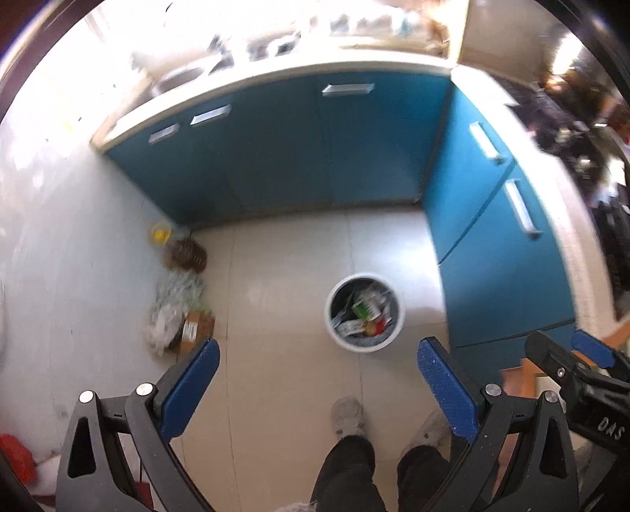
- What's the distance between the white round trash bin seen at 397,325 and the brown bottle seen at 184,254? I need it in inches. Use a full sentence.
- The direct distance between the white round trash bin seen at 397,325 and the brown bottle seen at 184,254 works out to 33.5 in.
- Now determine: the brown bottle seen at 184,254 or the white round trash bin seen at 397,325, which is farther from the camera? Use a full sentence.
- Comparing the brown bottle seen at 184,254 with the white round trash bin seen at 397,325, the object at greater depth is the brown bottle.
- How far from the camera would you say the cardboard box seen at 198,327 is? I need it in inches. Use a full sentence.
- Along the camera's viewing axis, the cardboard box seen at 198,327 is 31.8 in out.
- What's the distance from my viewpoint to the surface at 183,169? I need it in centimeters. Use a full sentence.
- The surface at 183,169 lies at roughly 73.6 cm from the camera.
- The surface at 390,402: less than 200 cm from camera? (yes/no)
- Yes
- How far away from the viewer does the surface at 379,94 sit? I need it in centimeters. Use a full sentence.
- The distance from the camera to the surface at 379,94 is 53.1 cm.
